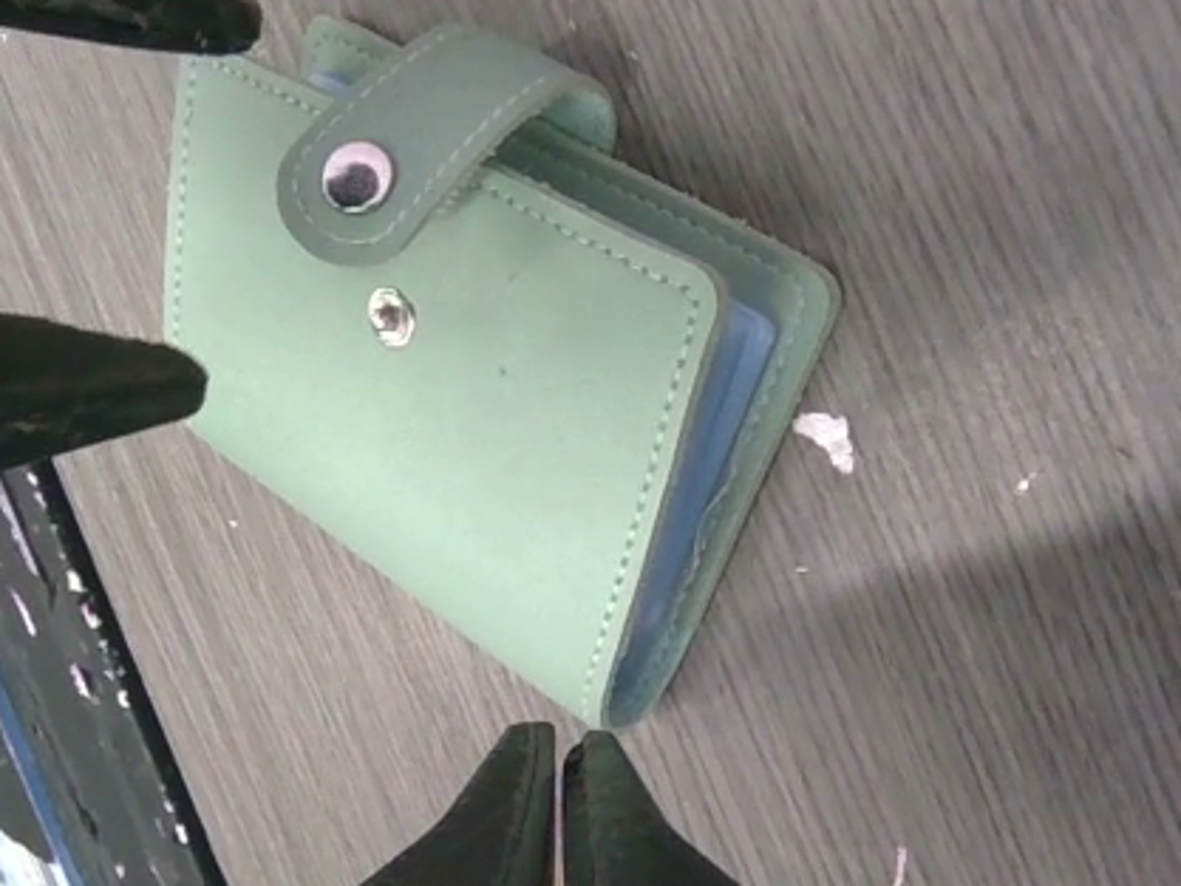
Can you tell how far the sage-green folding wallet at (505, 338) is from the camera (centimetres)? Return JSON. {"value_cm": 16.7}
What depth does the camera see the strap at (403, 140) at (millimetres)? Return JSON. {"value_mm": 158}
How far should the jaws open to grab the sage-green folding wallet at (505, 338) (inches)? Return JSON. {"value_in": 3.1}
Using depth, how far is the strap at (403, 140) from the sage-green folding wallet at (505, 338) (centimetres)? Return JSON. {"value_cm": 2.8}
